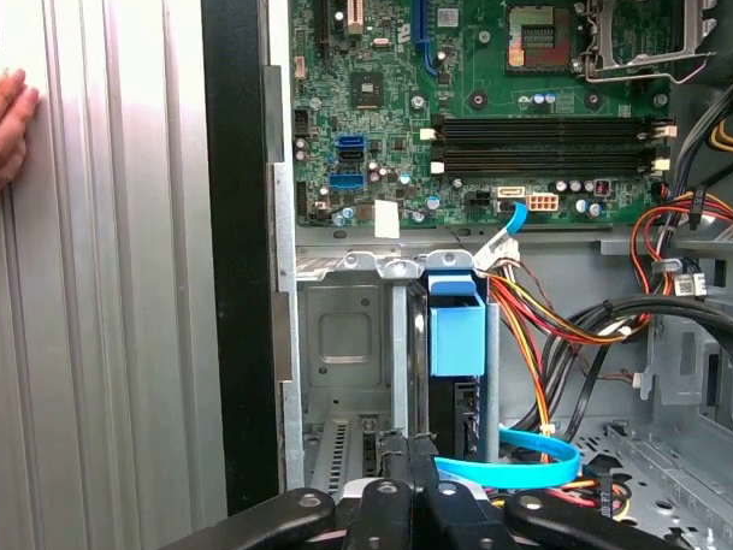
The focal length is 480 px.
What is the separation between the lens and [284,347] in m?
0.169

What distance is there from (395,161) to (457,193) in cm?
4.6

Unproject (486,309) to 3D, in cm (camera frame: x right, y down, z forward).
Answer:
(4.8, 1.4, 18.9)

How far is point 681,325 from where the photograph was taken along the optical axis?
0.914ft

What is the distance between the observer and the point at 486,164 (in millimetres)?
307

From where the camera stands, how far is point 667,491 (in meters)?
0.259

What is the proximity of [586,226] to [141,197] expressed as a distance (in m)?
0.307

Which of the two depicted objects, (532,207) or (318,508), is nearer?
(318,508)

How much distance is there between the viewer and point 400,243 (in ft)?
1.064

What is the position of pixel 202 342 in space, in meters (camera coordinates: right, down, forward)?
(-0.117, 0.048, 0.341)

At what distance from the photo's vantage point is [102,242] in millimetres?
334

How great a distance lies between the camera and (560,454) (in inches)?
7.88

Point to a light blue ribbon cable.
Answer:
(527,469)

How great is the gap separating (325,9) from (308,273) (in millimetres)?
203

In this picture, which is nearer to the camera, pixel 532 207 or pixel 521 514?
pixel 521 514

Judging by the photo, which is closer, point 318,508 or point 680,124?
point 318,508

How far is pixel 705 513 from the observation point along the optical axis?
0.758 ft

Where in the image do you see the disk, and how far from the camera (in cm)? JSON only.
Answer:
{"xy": [455, 403], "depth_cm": 18.7}

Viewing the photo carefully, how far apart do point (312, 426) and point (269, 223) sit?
0.214m
